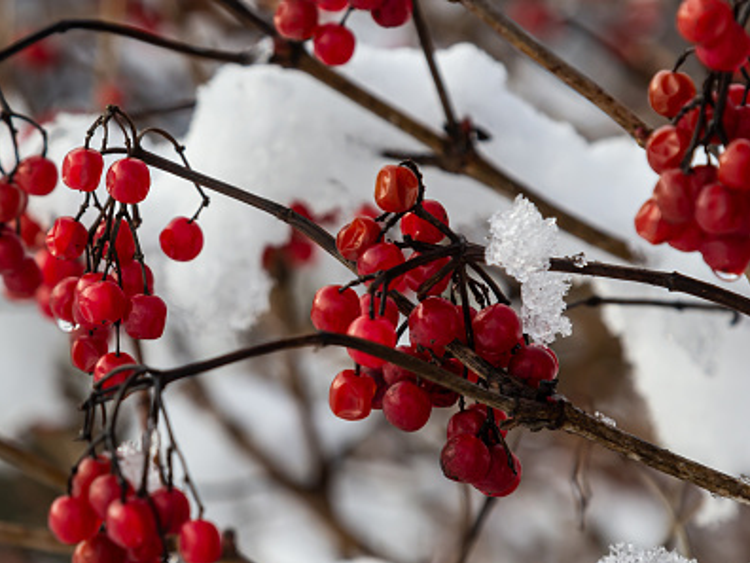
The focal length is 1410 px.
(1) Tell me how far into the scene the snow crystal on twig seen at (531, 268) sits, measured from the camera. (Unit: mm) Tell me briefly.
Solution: Looks like 257 mm.
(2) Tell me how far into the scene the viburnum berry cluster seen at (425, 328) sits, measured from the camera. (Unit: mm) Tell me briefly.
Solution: Looks like 252 mm.
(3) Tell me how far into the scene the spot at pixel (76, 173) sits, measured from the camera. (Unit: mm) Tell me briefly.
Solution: Looks like 280 mm.
